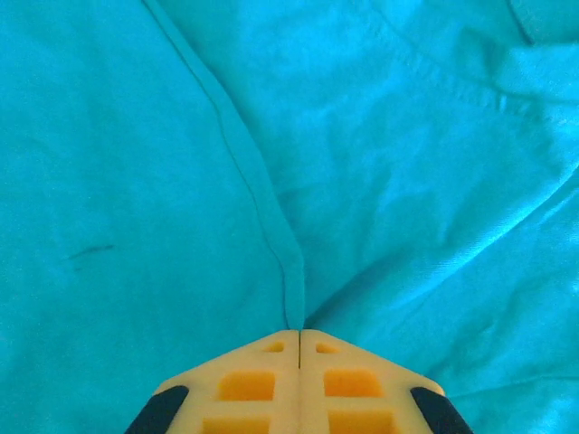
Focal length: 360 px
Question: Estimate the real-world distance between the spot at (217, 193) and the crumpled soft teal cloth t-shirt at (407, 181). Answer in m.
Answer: 0.07

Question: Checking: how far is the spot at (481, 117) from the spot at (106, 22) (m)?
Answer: 0.13

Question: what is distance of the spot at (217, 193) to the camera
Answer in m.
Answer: 0.12

